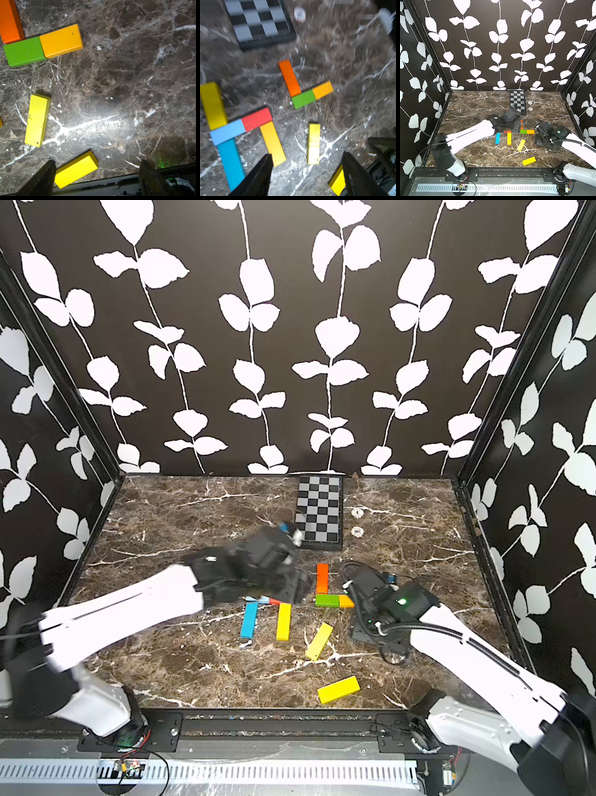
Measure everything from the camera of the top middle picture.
Side offset from my fingertips to the red block at (256, 119) in inches?
Left by 4.4 inches

Does reaching the long yellow block at (213, 106) mean moving the hand left or right?
Left

Is the gripper currently to the right of the light blue block at (227, 131), so that it must move left?
Yes

What's the remaining forward stroke to the red block at (256, 119) in inches?
5.4 inches

Robot, how far forward along the tool axis is the light blue block at (227, 131) from your fingertips in inches?
4.4 inches

How much space is there between your fingertips and the long amber block at (272, 143) in inches?
7.1 inches

